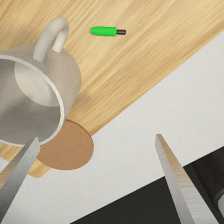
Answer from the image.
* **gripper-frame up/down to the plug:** up by 5.3cm
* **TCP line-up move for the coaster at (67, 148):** left by 6.2cm, down by 11.8cm
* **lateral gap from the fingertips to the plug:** right by 0.4cm
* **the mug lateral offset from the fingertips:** left by 9.8cm
